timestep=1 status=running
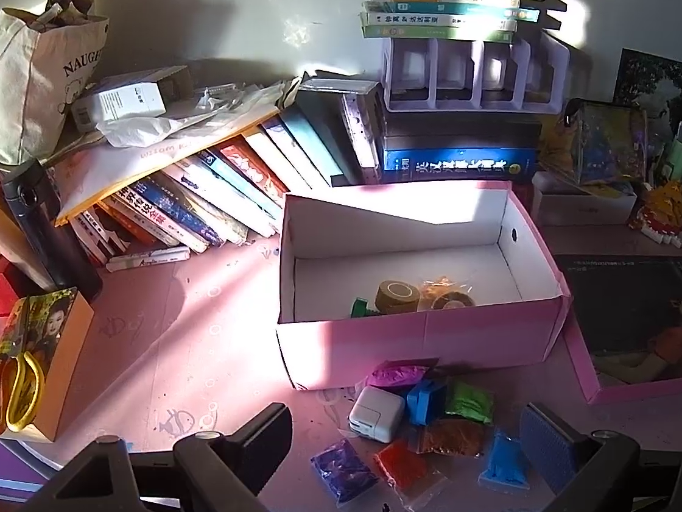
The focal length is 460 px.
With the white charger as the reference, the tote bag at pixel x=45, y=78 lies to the left in the picture.
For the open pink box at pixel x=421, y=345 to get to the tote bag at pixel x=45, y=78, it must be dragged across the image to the left.
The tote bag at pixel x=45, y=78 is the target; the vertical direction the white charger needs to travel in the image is up.
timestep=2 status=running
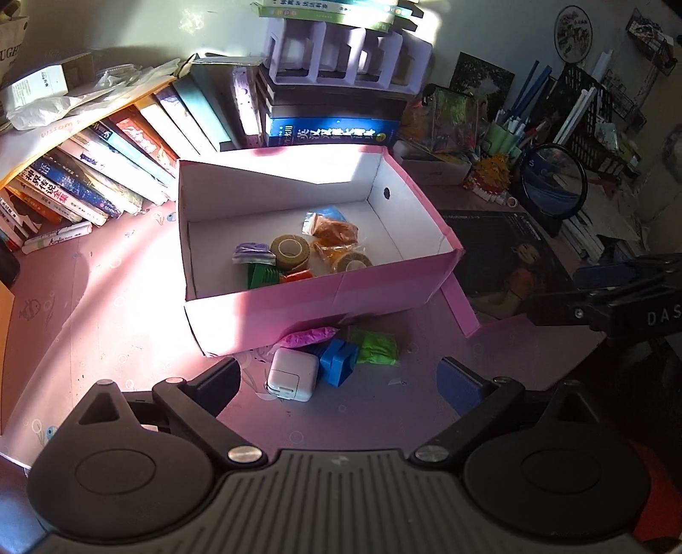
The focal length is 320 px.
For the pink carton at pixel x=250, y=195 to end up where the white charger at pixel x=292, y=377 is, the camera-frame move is 7.6 cm to the right, 20.8 cm down and 11.8 cm back.
